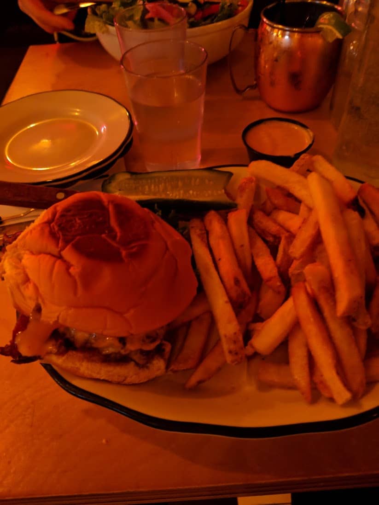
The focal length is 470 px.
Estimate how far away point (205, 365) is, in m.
0.332
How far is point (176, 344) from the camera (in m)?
0.363
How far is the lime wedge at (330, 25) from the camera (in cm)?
47.9
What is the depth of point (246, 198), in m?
0.401
